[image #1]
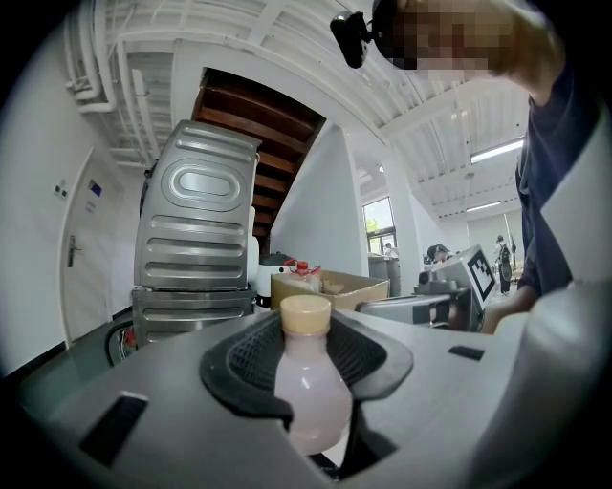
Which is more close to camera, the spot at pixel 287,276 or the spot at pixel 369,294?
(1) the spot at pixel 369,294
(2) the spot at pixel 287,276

(1) the spot at pixel 369,294

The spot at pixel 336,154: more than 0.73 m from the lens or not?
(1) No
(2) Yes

(2) Yes

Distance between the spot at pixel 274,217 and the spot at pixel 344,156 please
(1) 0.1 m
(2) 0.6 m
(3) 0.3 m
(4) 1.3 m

(4) 1.3 m

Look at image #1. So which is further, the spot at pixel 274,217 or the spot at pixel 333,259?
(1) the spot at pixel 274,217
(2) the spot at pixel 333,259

(1) the spot at pixel 274,217

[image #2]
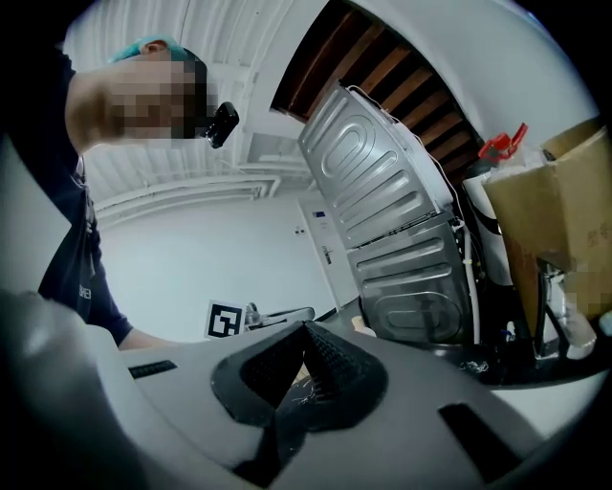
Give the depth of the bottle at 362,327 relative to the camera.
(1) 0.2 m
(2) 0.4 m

(2) 0.4 m

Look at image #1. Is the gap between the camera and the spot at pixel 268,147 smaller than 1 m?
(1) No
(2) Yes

(1) No

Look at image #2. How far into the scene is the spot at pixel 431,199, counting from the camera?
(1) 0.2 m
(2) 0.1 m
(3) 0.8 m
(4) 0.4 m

(4) 0.4 m

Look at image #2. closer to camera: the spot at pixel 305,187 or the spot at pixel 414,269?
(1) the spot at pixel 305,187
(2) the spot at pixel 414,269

(2) the spot at pixel 414,269

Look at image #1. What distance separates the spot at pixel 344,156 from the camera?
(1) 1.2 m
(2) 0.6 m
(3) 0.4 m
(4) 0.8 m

(1) 1.2 m

